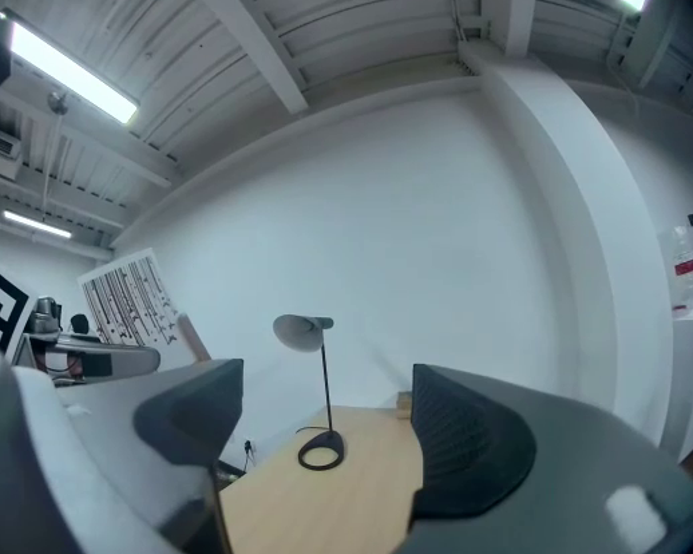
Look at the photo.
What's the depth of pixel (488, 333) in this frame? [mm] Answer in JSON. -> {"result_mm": 821}
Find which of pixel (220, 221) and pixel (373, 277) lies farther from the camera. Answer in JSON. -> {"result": "pixel (220, 221)"}
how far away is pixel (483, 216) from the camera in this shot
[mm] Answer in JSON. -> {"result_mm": 903}
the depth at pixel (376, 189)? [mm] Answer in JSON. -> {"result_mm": 1085}
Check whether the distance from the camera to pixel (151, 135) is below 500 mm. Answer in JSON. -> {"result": false}
